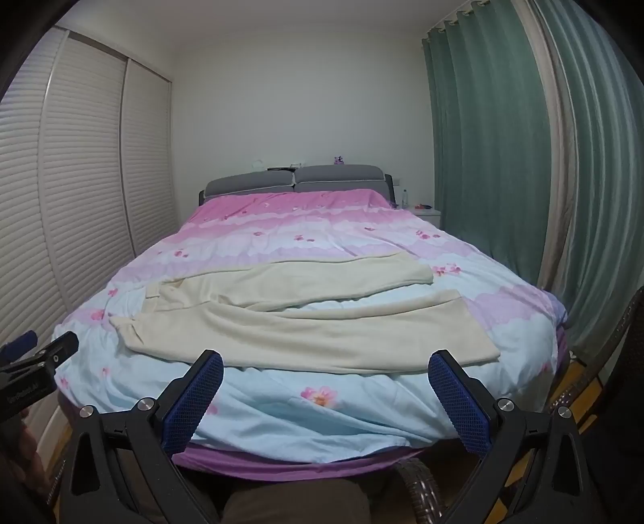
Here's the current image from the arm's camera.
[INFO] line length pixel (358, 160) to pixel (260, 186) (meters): 1.06
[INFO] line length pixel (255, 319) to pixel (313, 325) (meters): 0.14
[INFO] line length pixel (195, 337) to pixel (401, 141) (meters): 2.67
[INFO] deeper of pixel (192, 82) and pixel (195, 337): pixel (192, 82)
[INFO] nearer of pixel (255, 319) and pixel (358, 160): pixel (255, 319)
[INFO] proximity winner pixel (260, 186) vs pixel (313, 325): pixel (313, 325)
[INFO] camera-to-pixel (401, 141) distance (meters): 2.31
